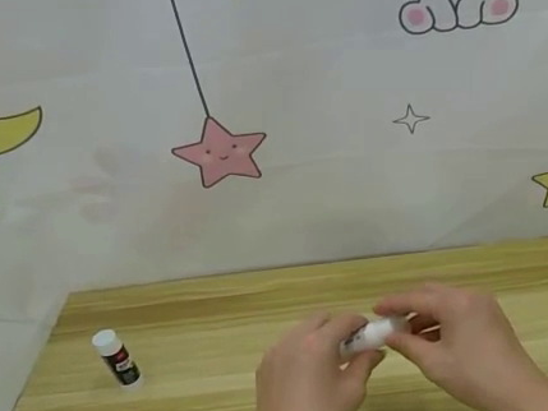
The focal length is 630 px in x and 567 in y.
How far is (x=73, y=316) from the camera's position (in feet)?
2.772

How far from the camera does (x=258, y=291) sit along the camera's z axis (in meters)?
0.811

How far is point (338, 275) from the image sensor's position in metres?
0.798

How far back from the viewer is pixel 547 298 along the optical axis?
67.7 cm

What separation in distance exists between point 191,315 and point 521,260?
42.1cm

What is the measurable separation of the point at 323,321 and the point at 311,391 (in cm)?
8.0

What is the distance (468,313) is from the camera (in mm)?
446

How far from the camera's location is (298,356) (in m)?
0.470

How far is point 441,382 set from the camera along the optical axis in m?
0.446

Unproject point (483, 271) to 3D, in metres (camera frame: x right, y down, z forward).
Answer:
(0.256, 0.090, 0.738)

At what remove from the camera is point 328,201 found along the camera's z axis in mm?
778

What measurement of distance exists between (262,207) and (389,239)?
17.2 cm

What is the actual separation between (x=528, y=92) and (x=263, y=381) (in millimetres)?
435

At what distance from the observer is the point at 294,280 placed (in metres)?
0.815

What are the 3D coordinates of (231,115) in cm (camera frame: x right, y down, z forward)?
(-4.4, -10.8, 69.4)

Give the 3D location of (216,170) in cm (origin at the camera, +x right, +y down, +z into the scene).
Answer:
(-6.4, -4.5, 73.8)
